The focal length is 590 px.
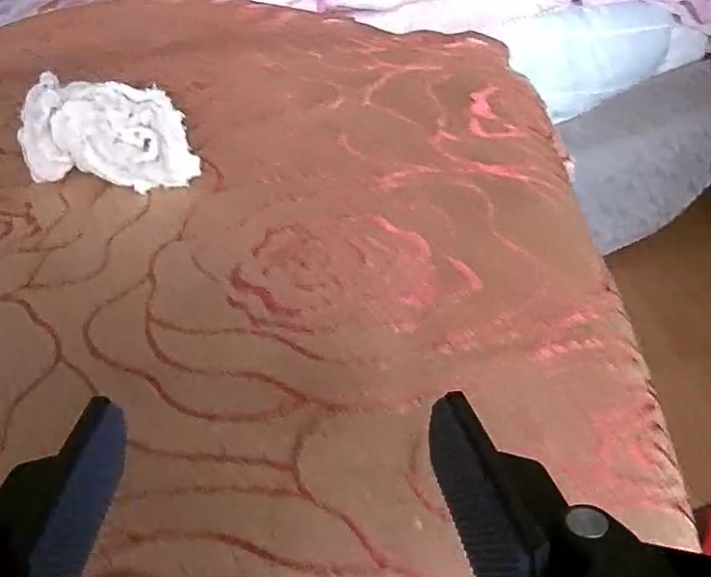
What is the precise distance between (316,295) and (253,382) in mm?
38

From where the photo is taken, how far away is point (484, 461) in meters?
0.093

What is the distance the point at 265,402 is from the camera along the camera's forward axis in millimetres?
168

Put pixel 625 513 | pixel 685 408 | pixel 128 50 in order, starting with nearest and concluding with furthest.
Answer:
pixel 625 513 < pixel 128 50 < pixel 685 408

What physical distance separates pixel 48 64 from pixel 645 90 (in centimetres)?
87.6

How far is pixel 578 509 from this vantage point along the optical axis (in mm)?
81

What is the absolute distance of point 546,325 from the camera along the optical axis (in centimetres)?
18.4

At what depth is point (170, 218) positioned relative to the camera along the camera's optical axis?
8.75 inches

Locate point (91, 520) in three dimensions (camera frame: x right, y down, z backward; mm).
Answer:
(-43, 40, -87)

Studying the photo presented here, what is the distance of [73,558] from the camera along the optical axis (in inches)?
3.07

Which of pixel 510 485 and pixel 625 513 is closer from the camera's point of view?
pixel 510 485

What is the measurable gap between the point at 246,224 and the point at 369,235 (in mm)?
46

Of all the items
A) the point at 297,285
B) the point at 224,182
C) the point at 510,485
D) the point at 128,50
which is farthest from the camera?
the point at 128,50

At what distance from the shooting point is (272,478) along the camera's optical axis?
0.153 meters

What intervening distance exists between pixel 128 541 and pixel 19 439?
5.1 centimetres

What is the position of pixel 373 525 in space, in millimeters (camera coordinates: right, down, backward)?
(6, 61, -144)

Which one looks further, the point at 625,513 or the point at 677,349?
the point at 677,349

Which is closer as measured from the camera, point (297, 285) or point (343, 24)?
point (297, 285)

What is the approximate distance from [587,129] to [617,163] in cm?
6.7

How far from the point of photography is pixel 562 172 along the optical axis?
9.72 inches

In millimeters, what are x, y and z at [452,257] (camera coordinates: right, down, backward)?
(34, -11, -205)

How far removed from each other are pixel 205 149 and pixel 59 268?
0.086 meters

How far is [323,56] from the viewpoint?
31.1cm
